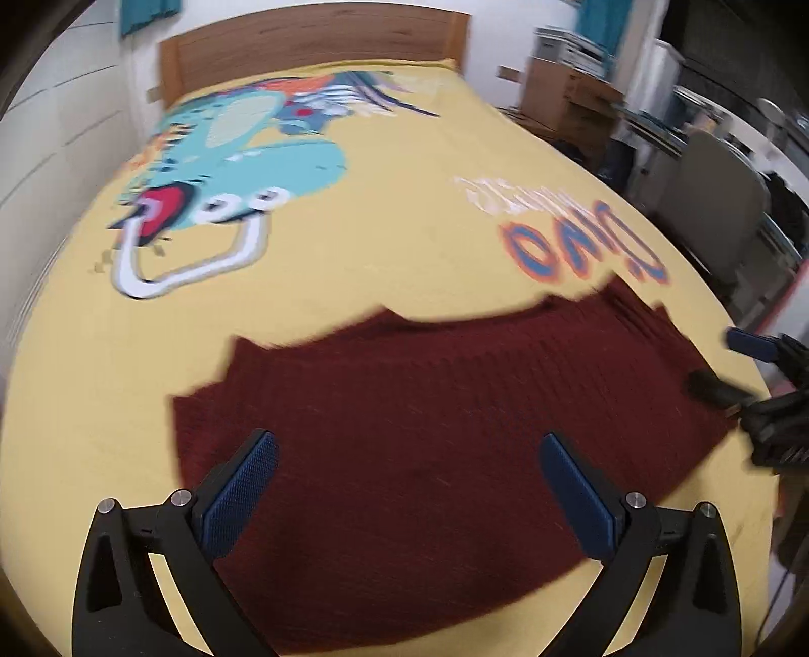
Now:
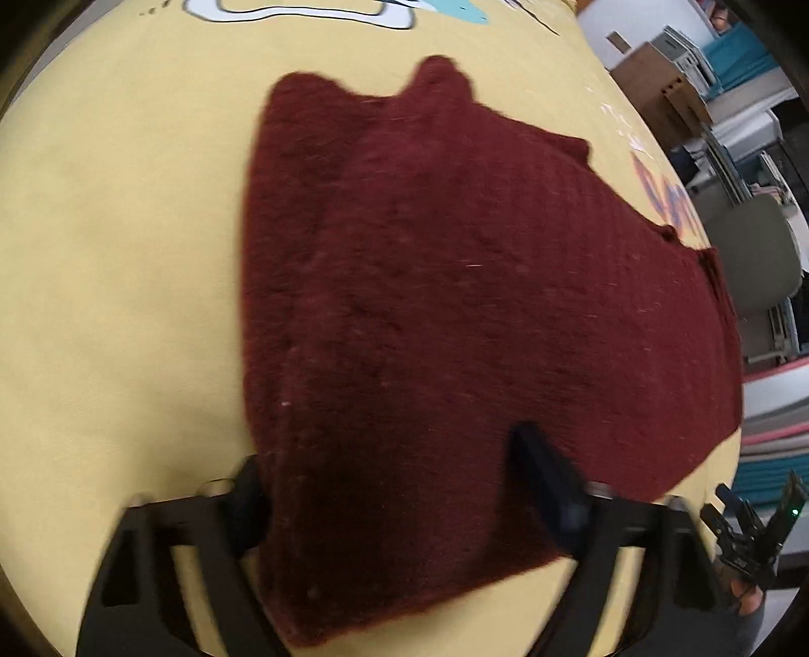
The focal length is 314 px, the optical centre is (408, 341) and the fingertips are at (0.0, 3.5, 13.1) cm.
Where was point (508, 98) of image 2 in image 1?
[336, 285]
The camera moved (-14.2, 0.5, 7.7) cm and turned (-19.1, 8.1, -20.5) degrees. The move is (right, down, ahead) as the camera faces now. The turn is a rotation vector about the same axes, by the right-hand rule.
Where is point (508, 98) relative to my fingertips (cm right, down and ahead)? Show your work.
Match in image 1: (336, 285)
Lens distortion: too large to triangulate
Estimated depth ≈ 18.4 cm
Right of the camera ≈ 7.9 cm
Down from the camera ≈ -19.3 cm
Offset = (right, down, depth) - fingertips = (7.9, -19.3, 18.4) - (0.0, 3.5, 13.1) = (7.9, -22.8, 5.3) cm
Would closing now pinch that exact spot? no
